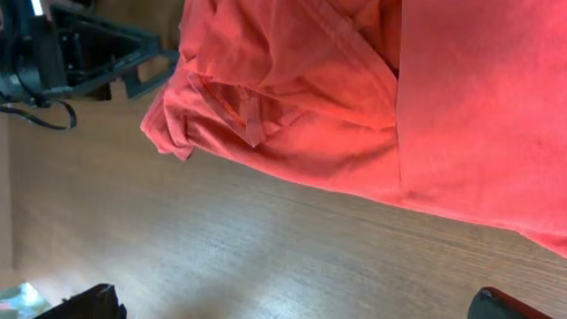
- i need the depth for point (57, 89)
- roughly 11.7 inches
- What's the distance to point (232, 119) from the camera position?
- roughly 13.2 inches
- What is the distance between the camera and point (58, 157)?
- roughly 26.1 inches
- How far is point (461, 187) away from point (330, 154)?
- roughly 3.9 inches
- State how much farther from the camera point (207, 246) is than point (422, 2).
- roughly 7.1 inches
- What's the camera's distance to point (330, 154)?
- roughly 11.2 inches
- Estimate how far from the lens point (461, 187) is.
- roughly 8.4 inches
